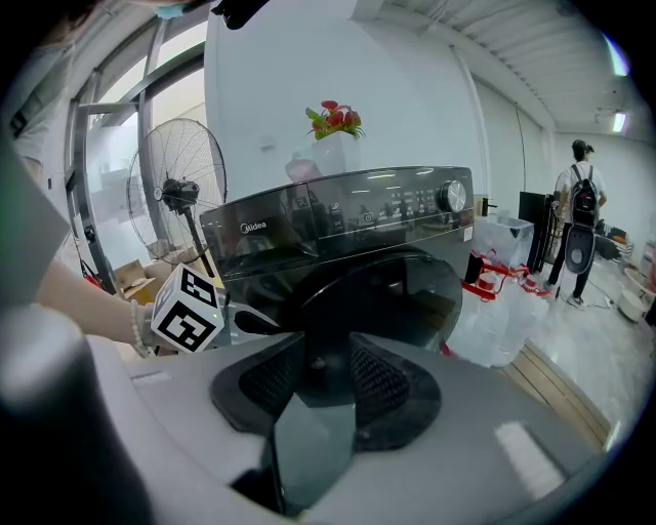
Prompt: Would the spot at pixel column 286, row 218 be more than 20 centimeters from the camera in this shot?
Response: Yep

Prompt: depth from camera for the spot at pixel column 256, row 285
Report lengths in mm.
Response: 276 millimeters

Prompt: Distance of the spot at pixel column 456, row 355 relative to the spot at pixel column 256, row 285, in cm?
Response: 64.2 centimeters

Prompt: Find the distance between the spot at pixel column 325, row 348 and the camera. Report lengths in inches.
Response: 10.8 inches

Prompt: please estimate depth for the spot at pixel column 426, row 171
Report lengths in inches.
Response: 9.3 inches

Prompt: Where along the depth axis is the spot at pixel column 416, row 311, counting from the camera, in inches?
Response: 11.5 inches

